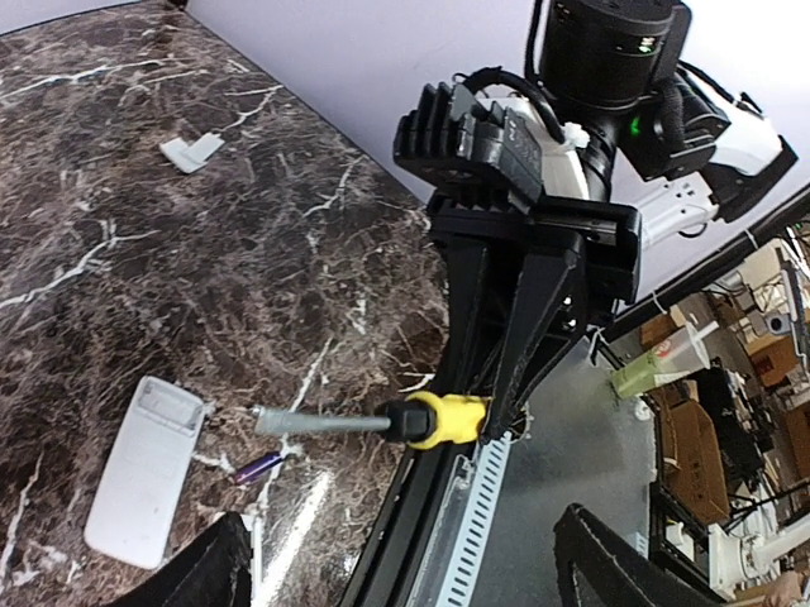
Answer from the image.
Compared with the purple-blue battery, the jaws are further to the right in the image.
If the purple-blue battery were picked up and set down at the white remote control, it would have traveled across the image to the left.
